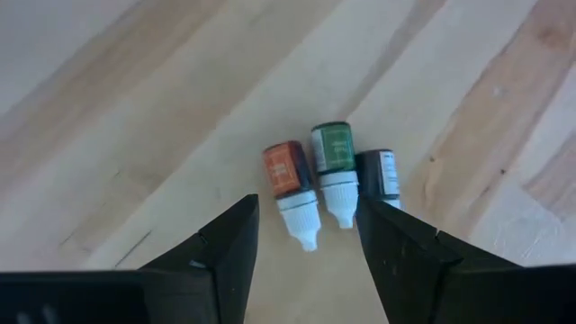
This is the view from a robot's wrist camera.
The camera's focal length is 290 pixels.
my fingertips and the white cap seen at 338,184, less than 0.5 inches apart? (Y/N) N
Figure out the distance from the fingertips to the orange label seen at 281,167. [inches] 1.1 inches
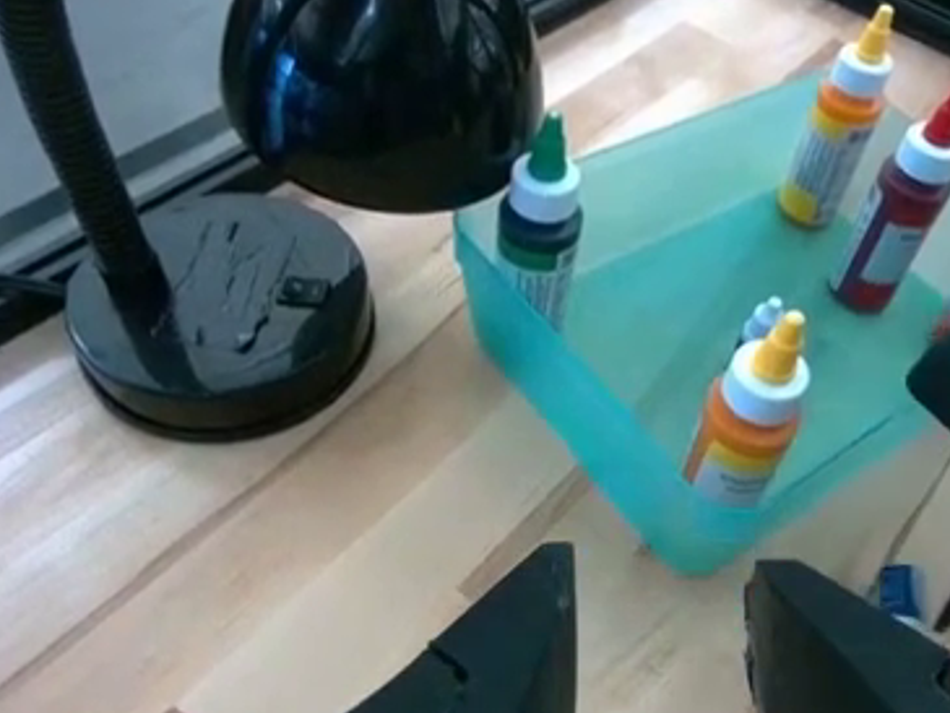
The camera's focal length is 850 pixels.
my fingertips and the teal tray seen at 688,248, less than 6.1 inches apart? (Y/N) N
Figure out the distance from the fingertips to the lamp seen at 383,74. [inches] 9.6 inches
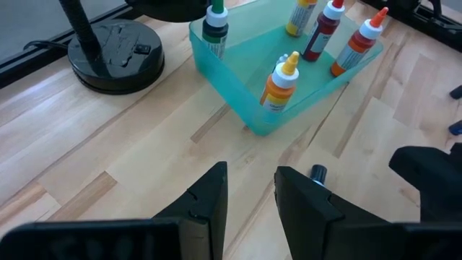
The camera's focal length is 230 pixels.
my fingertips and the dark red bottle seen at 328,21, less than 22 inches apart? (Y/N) Y
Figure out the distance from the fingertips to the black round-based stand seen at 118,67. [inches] 11.0 inches
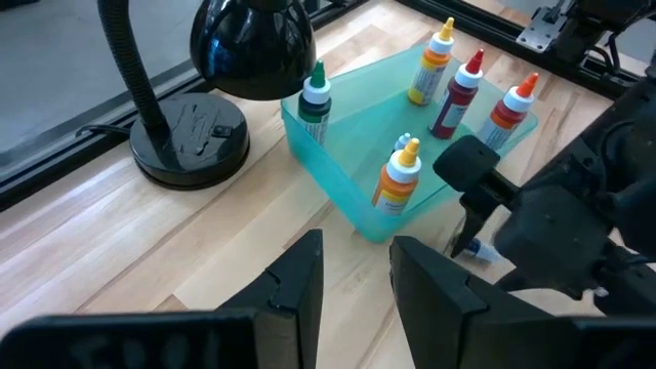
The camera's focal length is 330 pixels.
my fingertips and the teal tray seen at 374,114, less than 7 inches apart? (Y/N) N
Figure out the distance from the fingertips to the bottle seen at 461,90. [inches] 13.1 inches
